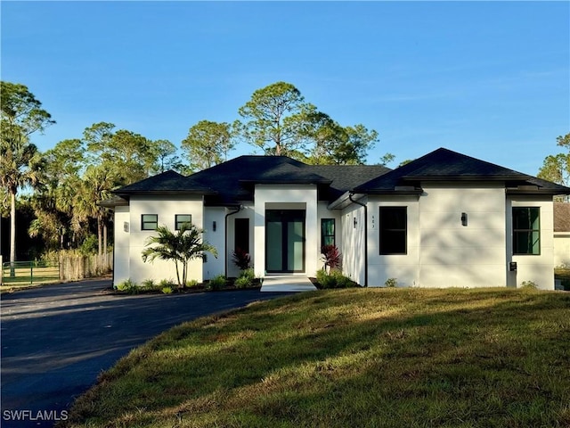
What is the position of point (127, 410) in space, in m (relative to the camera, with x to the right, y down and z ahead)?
(-1.40, 1.75, 4.29)

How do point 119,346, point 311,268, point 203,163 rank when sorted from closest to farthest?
point 119,346 < point 311,268 < point 203,163

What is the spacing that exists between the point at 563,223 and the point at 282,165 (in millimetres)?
22287

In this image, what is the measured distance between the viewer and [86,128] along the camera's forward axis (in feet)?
140

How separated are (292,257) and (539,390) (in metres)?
15.1

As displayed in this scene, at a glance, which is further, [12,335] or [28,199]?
[28,199]

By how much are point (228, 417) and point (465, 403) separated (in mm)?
1955

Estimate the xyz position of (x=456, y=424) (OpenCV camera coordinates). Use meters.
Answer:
(1.28, 1.57, 3.59)

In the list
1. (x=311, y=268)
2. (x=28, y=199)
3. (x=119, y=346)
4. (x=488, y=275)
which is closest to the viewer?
(x=119, y=346)

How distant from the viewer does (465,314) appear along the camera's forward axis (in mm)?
7938

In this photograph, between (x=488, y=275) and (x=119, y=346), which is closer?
(x=119, y=346)

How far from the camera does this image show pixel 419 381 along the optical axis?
4625mm

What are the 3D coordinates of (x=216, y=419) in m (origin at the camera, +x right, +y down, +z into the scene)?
(-0.55, 1.66, 3.88)

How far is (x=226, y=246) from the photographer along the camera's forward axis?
17.9 meters

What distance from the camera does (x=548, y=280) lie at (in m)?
14.9

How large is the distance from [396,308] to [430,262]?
5598mm

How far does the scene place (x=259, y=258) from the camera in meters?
16.7

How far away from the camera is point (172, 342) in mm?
7082

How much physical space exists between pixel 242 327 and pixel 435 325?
3.07 meters

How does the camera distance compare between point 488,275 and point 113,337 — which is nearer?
point 113,337

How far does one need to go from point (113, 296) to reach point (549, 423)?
40.9 feet

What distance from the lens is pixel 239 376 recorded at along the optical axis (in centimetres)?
521

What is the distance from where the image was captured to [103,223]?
26.8 meters
